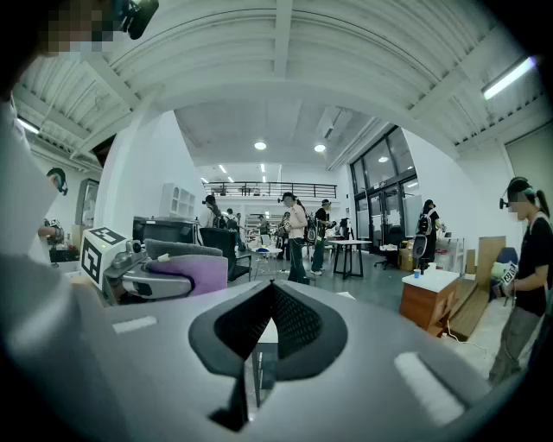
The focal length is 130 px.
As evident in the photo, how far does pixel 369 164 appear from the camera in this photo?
4.770 metres

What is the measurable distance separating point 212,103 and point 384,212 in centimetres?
763.2

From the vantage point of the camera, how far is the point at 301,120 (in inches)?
189.00

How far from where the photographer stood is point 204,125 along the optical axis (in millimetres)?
4776

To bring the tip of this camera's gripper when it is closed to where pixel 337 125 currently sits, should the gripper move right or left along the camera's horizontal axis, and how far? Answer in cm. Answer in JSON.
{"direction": "right", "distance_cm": 267.0}

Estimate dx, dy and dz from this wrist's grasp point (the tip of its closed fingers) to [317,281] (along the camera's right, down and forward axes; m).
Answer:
(0.879, 1.235, 2.226)

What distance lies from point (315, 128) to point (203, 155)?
6263 millimetres

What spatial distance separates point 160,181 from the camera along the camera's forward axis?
2.139 metres

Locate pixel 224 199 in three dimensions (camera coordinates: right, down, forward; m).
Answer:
(-2.448, -0.829, 6.300)

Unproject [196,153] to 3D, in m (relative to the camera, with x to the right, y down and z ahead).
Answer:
(-4.409, -3.647, 6.489)

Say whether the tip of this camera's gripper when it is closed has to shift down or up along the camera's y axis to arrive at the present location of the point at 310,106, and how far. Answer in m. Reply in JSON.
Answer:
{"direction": "up", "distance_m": 4.284}

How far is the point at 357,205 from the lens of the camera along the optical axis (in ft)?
18.736

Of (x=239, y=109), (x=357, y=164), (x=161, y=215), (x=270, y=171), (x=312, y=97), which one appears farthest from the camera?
(x=270, y=171)

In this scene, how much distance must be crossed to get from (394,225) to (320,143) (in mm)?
4924

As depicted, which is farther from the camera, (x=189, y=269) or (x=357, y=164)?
(x=357, y=164)

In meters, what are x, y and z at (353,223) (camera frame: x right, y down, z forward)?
(3.839, 0.325, 5.633)

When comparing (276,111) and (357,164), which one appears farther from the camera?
(357,164)

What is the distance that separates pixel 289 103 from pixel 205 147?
194.64 inches

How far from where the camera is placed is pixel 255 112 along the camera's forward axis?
4.410 metres

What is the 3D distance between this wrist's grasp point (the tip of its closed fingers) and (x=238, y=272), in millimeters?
1621

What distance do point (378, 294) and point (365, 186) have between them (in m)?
5.114

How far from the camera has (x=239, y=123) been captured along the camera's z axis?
4.897 metres

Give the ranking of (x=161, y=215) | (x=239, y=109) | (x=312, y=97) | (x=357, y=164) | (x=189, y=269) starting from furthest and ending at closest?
(x=357, y=164), (x=239, y=109), (x=161, y=215), (x=312, y=97), (x=189, y=269)

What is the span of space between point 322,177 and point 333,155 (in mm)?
1343

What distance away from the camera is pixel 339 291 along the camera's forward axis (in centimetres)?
185.3

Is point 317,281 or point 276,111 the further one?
point 276,111

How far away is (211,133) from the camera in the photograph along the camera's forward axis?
17.408ft
